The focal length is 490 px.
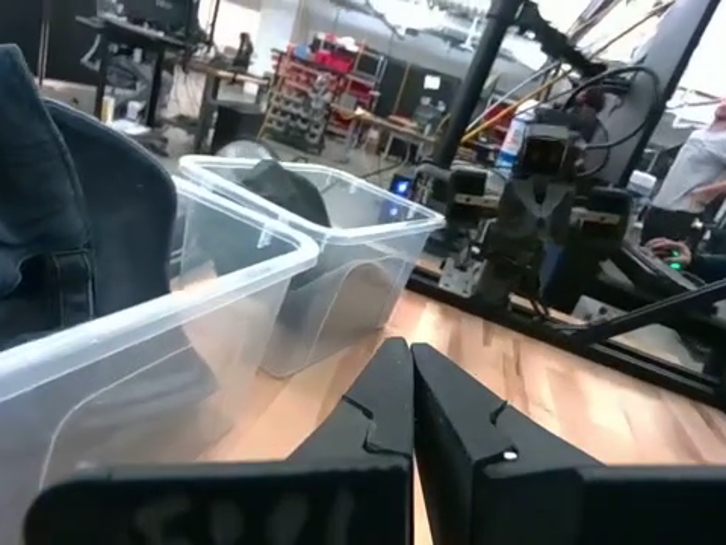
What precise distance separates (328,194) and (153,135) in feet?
14.479

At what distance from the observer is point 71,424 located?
203mm

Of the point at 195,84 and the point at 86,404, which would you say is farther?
the point at 195,84

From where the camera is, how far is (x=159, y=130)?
4.613m

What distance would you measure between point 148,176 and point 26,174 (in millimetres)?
78

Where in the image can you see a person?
(707,152)

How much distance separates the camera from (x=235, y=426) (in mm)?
362

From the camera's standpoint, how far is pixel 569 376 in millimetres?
626

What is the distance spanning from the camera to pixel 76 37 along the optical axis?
4.512 m

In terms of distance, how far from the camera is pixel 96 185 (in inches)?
11.05

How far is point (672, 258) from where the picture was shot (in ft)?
4.491

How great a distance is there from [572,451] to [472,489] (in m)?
0.014

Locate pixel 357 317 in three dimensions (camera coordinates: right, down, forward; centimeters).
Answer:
(-0.5, 4.5, 49.9)

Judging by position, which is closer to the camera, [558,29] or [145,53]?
[558,29]

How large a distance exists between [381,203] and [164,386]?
372 millimetres

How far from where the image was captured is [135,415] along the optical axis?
0.795 feet

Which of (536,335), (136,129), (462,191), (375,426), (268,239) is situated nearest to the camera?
(375,426)

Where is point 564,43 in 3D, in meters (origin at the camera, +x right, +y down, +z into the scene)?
(0.454, -0.515, 1.090)
